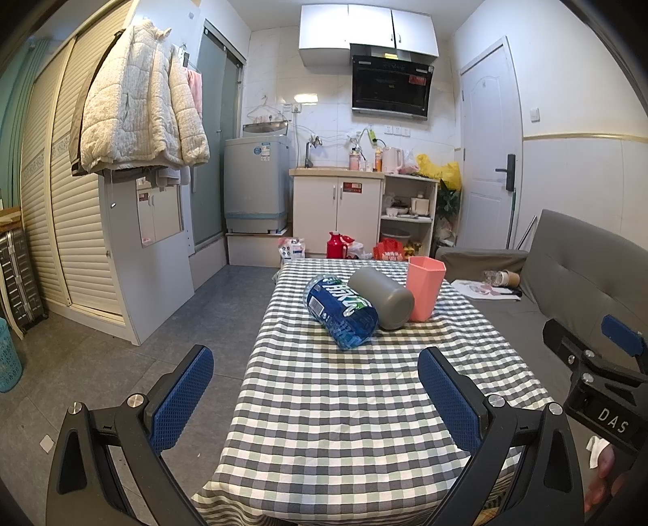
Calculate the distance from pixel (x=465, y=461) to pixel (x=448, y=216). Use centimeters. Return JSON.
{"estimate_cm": 229.3}
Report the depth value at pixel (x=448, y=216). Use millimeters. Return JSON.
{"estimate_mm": 2025}
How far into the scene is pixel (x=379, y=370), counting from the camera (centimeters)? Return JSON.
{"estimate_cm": 28.7}
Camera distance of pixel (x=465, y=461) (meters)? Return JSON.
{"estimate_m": 0.152}
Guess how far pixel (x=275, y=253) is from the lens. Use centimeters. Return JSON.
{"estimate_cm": 204.9}
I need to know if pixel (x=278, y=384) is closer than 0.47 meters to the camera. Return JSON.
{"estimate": true}
